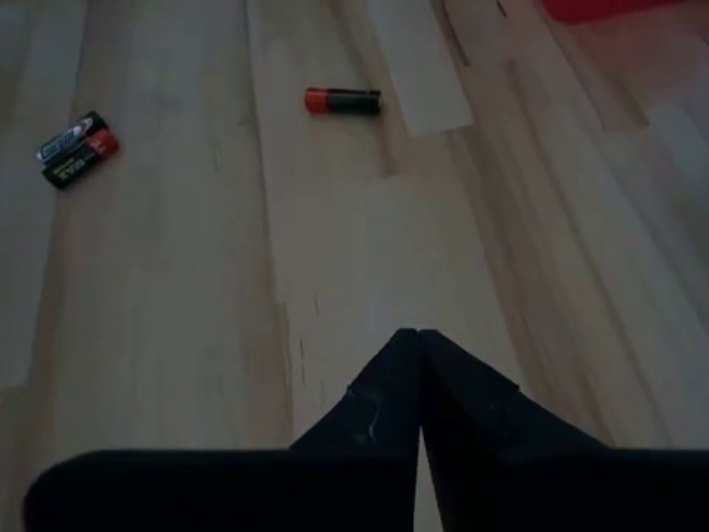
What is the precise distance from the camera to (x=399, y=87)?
31.6 centimetres

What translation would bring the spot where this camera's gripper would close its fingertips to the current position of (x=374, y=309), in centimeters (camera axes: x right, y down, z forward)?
(-0.4, 0.3, 13.6)

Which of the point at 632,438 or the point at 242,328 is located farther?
the point at 242,328

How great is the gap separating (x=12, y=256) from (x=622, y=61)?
15.81 inches

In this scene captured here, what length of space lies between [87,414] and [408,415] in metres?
0.233

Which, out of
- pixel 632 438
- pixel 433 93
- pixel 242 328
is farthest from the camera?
pixel 433 93

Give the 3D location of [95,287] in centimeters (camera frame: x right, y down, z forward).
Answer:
(-14.9, 1.2, 27.8)

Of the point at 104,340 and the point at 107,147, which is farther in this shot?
the point at 107,147

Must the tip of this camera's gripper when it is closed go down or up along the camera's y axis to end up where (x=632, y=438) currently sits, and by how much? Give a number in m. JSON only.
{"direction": "down", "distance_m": 0.055}

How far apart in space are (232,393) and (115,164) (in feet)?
0.605

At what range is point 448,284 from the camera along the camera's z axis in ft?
0.805

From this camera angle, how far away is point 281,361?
0.240 meters

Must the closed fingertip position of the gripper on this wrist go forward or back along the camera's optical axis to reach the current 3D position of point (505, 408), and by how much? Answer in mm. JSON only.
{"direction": "back", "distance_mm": 41}

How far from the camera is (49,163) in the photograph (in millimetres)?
312

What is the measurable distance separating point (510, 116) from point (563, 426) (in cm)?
26.4

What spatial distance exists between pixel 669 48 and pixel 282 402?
0.321m

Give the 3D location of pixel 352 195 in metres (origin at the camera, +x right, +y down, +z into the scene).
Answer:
(-0.001, -0.041, 0.281)

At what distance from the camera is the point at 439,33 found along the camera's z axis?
33.6 centimetres

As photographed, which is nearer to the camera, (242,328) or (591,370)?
(591,370)

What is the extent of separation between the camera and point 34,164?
0.334 m

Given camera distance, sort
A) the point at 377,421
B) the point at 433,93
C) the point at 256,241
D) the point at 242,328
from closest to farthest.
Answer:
the point at 377,421 → the point at 242,328 → the point at 256,241 → the point at 433,93

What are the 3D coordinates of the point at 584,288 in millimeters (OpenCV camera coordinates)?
(114, 11, 233)

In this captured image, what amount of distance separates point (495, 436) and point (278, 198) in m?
0.245

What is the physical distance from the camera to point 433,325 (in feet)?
0.774

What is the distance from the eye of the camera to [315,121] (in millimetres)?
313

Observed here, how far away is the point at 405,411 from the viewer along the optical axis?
0.220ft

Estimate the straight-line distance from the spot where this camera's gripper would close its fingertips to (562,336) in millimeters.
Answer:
144
